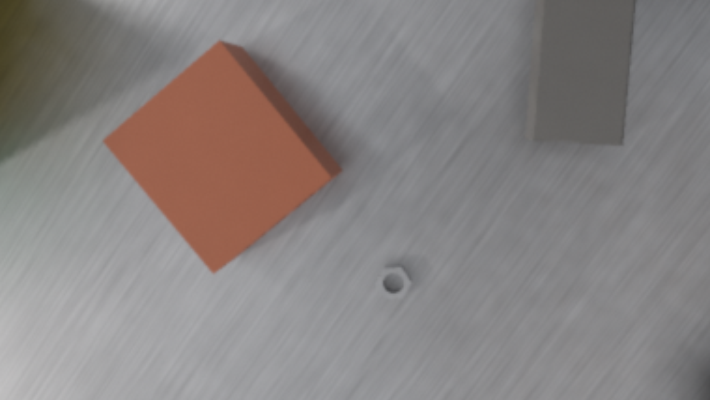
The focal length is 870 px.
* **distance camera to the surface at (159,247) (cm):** 28.0
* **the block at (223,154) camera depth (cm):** 24.7
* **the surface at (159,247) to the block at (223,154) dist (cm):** 5.0
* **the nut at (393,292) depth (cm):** 26.9
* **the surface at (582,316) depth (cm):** 26.7
